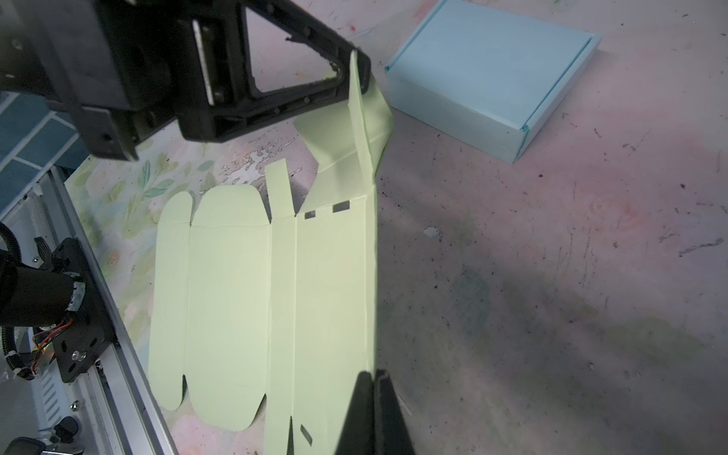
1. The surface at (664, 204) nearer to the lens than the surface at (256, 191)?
Yes.
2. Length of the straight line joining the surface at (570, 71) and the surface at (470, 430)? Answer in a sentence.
Taking depth into account, the surface at (570, 71) and the surface at (470, 430) are 27.3 cm apart.
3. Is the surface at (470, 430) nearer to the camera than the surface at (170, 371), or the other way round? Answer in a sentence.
Of the surface at (170, 371) and the surface at (470, 430), the camera is closer to the surface at (470, 430).
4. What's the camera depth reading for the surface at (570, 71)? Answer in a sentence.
The surface at (570, 71) has a depth from the camera of 20.7 cm.
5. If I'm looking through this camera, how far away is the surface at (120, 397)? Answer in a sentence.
The surface at (120, 397) is at a depth of 28.3 cm.
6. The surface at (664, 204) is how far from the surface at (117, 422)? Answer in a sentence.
Measured point to point, the surface at (117, 422) and the surface at (664, 204) are 54.6 cm apart.
